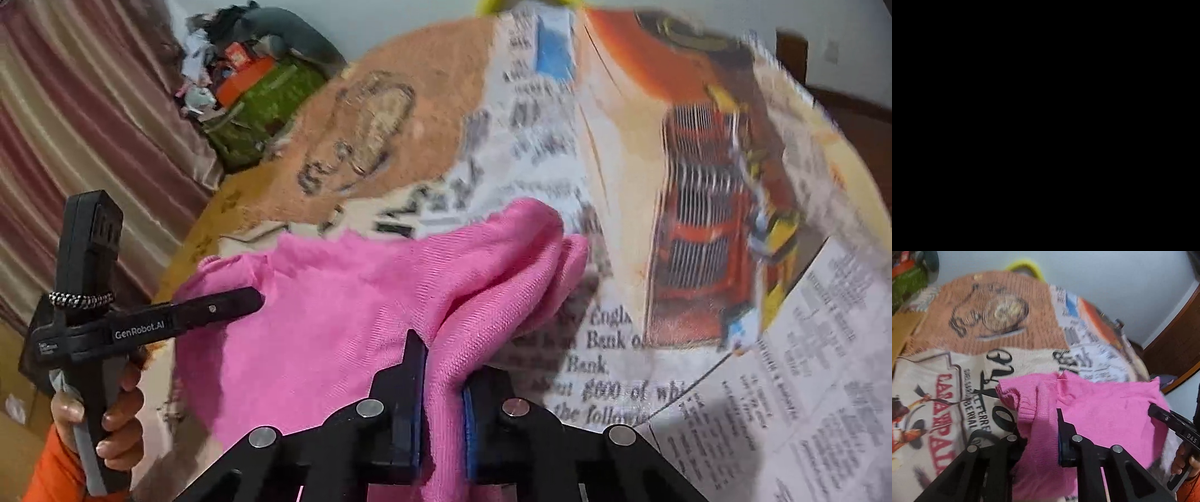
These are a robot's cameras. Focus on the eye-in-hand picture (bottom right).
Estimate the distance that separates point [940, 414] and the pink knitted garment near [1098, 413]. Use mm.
226 millimeters
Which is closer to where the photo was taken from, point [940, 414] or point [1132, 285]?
point [940, 414]
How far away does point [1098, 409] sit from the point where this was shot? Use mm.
140 millimeters
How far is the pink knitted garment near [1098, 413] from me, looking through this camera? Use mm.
136 millimeters
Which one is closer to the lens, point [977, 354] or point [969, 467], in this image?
point [969, 467]
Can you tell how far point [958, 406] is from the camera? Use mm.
167 millimeters
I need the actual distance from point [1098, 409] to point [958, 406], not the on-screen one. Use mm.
196 millimeters
